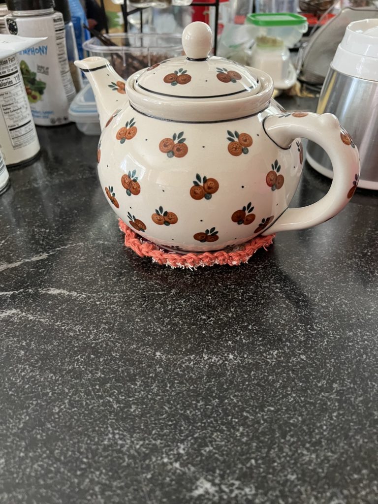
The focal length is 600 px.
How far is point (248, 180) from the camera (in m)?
0.50
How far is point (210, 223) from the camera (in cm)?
51.3
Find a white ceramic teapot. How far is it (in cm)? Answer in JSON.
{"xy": [208, 151], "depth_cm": 49.6}
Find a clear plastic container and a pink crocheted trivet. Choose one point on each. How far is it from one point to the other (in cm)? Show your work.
Clear plastic container: at (135, 50), depth: about 77.5 cm
Pink crocheted trivet: at (192, 256), depth: about 55.6 cm
Gap across the image: about 27.5 cm
Depth gap = 77.5 - 55.6 = 21.9 cm
Total distance = sqrt(gap across the image^2 + depth gap^2) = sqrt(27.5^2 + 21.9^2) = 35.2 cm
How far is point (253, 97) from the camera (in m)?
0.50
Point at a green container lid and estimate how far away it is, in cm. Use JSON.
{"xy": [275, 19], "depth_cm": 88.6}
